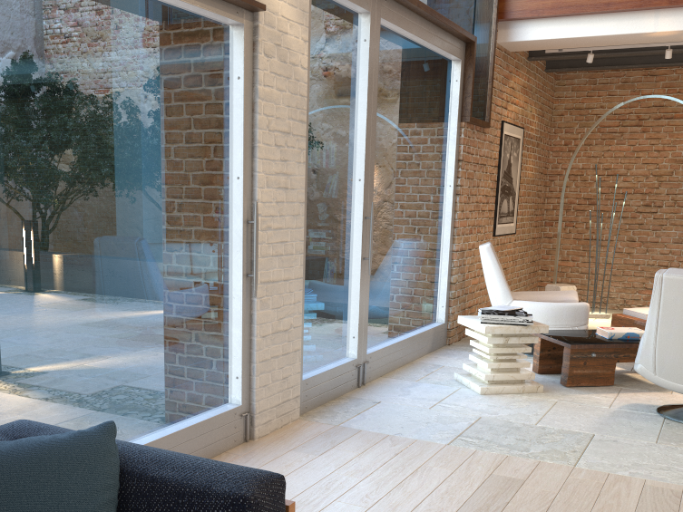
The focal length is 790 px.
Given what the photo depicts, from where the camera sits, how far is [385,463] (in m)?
4.08

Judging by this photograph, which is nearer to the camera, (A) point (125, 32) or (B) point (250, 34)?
(A) point (125, 32)

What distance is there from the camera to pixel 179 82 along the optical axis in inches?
150

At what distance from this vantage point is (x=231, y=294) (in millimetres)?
4278

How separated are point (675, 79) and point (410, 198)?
5.20 m

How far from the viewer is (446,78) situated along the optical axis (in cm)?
719

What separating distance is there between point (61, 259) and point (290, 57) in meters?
1.95

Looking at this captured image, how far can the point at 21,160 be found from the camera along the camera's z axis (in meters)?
2.96

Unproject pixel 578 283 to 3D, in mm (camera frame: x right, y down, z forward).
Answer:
(3136, 379, 10708)

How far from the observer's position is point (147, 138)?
142 inches

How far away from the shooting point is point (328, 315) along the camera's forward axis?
537 cm

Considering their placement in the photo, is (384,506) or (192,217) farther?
(192,217)

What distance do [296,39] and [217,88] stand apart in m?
0.71

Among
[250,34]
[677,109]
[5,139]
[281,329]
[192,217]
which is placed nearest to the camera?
[5,139]

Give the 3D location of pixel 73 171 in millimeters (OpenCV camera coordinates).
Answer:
(-1071, -334, 3200)

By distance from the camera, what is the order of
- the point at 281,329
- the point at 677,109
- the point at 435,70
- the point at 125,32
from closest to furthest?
the point at 125,32
the point at 281,329
the point at 435,70
the point at 677,109

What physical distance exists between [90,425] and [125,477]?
4.30ft

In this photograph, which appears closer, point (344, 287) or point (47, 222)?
point (47, 222)

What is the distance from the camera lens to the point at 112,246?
3.42m

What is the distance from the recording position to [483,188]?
816cm

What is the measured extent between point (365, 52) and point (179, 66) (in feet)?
6.69

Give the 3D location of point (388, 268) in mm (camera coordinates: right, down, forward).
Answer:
(369, 107, 6293)

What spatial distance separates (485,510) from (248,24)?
266 cm
